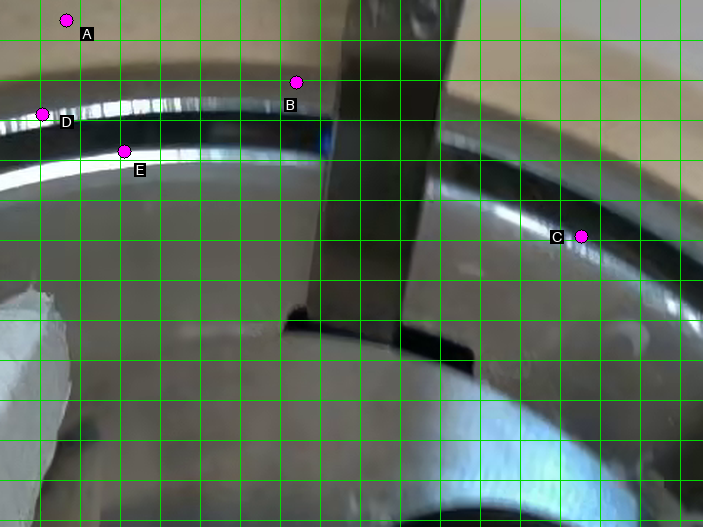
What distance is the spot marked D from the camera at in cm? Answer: 14.6 cm
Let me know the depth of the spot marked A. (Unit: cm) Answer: 15.3 cm
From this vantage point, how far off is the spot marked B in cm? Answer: 15.5 cm
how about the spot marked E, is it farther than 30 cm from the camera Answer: nope
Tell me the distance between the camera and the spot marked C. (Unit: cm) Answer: 15.5 cm
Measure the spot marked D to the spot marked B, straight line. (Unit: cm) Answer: 4.0 cm
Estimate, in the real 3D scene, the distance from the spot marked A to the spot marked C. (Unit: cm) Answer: 9.0 cm
